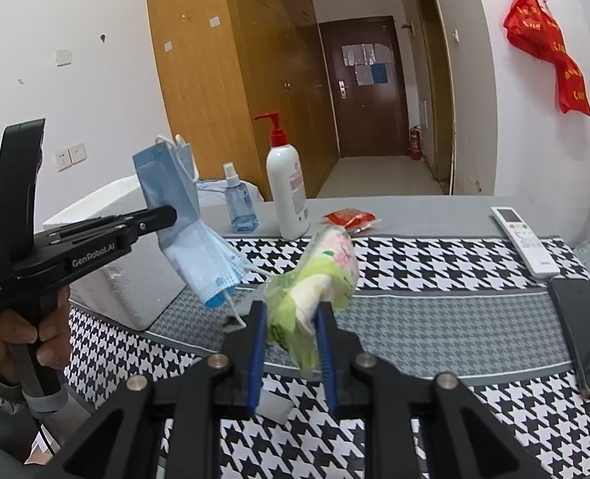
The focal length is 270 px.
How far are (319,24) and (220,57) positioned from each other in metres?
2.663

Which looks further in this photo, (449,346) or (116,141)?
(116,141)

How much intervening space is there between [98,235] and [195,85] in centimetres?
156.9

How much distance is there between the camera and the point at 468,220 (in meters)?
0.390

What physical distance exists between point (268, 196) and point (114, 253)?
59.02 inches

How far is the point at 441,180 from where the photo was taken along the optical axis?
8.204ft

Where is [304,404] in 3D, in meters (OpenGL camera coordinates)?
(0.008, -0.135, -0.193)

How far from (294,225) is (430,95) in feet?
8.774

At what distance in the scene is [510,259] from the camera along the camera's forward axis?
0.284 meters

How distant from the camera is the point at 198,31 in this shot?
44.86 inches

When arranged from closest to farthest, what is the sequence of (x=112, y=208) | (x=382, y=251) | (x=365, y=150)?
(x=112, y=208), (x=382, y=251), (x=365, y=150)

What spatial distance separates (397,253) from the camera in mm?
351

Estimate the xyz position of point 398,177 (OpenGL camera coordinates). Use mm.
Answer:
(1145, 688, -2791)

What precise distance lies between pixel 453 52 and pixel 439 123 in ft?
3.438

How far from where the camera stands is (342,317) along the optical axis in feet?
0.898

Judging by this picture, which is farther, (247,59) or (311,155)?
(311,155)

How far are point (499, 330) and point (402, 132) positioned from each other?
3750 mm

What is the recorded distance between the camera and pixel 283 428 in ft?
0.577

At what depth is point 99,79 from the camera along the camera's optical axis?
3.129 feet

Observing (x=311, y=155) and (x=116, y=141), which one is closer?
(x=116, y=141)

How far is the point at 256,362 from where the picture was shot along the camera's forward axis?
0.254ft

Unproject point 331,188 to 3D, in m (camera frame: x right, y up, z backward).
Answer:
(0.379, 0.523, -2.747)

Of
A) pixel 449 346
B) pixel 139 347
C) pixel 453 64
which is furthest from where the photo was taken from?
pixel 453 64
